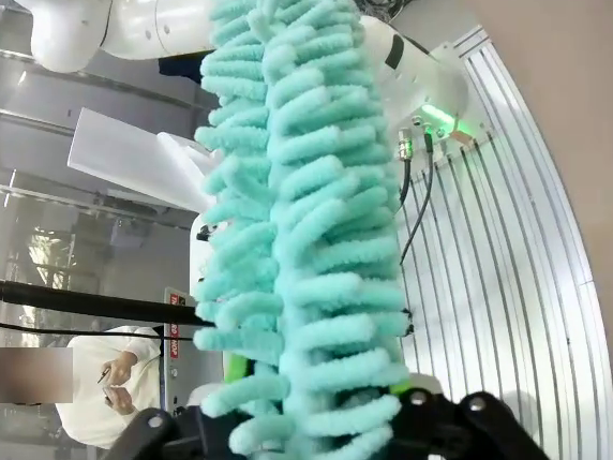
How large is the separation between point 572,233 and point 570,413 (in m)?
0.250

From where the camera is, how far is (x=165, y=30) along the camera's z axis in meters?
0.444

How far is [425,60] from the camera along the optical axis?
58.5 centimetres

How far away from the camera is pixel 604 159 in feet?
1.049

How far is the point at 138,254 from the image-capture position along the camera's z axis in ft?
8.595

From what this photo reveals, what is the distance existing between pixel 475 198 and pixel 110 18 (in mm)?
617

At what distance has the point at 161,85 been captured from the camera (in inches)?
117.96

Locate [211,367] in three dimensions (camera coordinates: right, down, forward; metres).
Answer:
(-0.232, 0.336, 0.886)

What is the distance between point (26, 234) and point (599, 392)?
9.627 ft

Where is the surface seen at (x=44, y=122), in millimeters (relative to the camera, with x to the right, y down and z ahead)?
(-1944, -825, 2340)

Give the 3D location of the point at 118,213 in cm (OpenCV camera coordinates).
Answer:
(-137.7, -12.8, 260.3)

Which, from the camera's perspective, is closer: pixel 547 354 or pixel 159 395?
pixel 547 354

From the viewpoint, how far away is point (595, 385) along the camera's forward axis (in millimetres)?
378

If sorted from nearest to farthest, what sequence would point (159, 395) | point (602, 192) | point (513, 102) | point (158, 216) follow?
1. point (602, 192)
2. point (513, 102)
3. point (159, 395)
4. point (158, 216)

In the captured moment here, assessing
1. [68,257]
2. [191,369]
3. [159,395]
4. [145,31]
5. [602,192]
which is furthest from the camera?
[68,257]

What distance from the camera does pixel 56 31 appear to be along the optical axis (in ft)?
1.191

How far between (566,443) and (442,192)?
1.517ft

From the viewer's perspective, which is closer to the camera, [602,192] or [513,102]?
[602,192]

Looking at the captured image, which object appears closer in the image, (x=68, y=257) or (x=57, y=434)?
(x=57, y=434)

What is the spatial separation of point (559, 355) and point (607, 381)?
8.3 centimetres

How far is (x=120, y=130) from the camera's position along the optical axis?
801 millimetres

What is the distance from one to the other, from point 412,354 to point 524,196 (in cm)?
32.9

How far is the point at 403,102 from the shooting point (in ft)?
2.045
